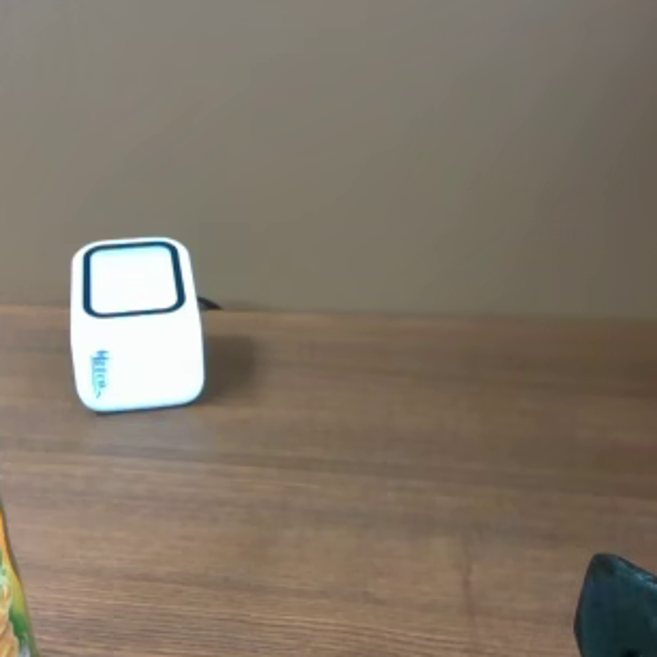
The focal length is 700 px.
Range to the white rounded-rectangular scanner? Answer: Roughly 499 millimetres.
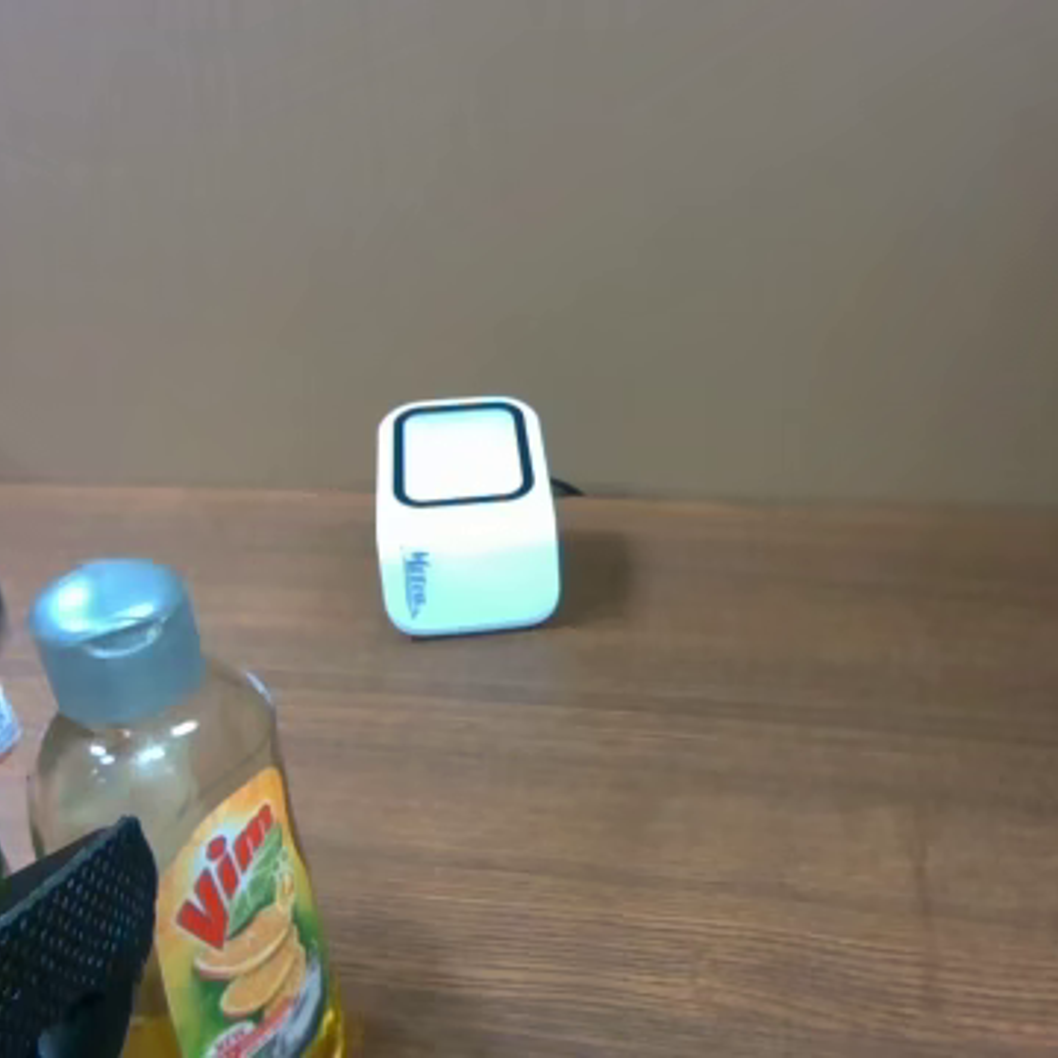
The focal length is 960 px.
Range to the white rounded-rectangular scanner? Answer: Roughly 499 millimetres.
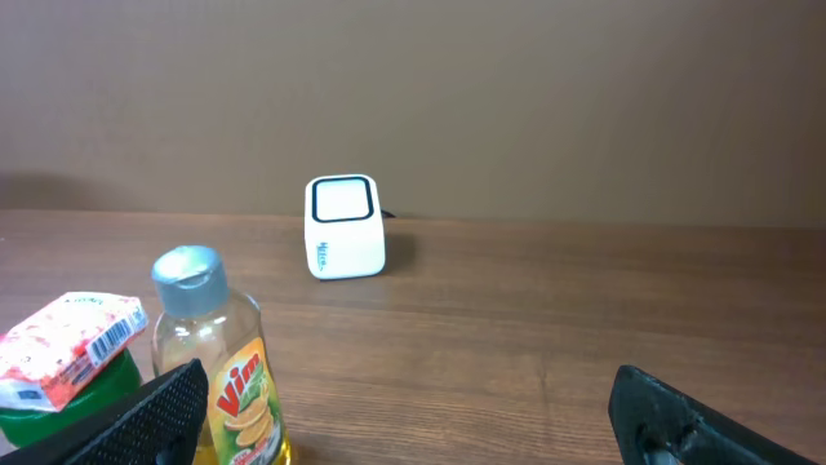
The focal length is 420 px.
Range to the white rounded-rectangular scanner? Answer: Roughly 499 millimetres.
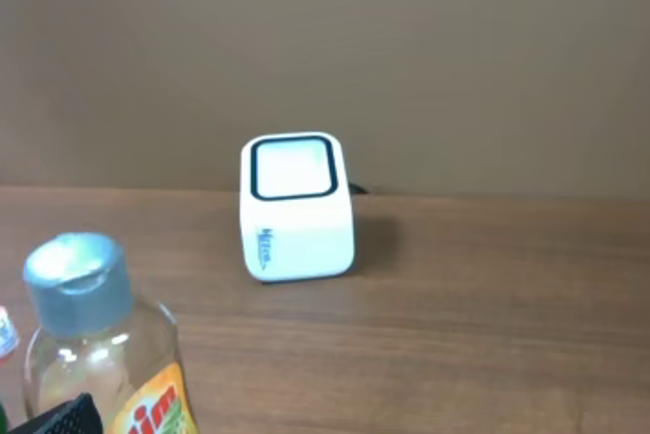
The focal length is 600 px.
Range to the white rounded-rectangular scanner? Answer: Roughly 504 millimetres.
